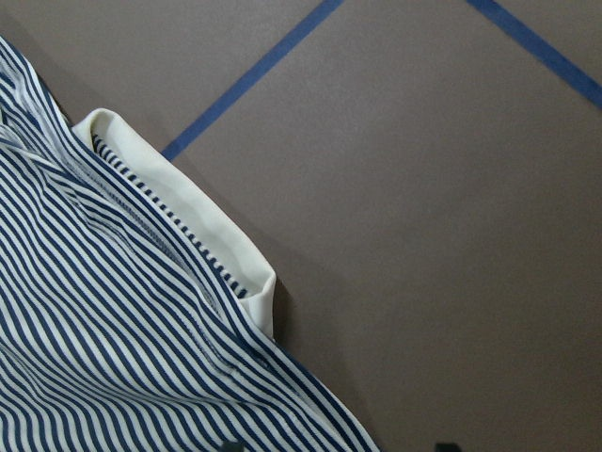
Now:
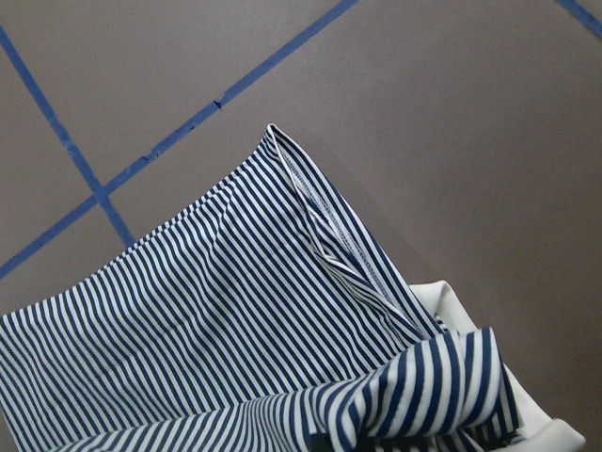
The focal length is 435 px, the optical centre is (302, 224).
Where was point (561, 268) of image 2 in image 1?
out of view
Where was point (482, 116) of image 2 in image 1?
[436, 242]
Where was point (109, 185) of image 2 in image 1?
out of view
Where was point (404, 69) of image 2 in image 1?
[326, 171]
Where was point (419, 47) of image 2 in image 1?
[346, 138]
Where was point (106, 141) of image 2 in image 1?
out of view
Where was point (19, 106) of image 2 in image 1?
out of view
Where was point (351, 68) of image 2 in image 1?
[254, 172]
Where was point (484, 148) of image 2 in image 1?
[441, 292]
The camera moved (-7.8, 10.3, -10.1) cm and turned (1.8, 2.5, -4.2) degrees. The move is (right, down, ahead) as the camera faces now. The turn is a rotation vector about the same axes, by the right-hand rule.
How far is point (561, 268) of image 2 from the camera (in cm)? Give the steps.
Match in image 1: out of view, so can't triangulate
Estimated depth ≈ 29.7 cm
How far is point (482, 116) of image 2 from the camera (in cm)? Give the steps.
Match in image 1: (436, 242)
Lens distortion: small
With the camera's turn undone = (436, 242) rotated by (-1.8, -2.5, 4.2) degrees = (414, 264)
Shift in y = 264 - 116 = 148 px
Pixels from centre = 264 - 224 = 40 px
Depth = (focal length × move down - pixels from centre × move ahead) / shift = (435 × 10.3 - 40 × (-10.1)) / 148 = (4480.5 - (-404)) / 148 = 4884.5 / 148 = 33.0 cm
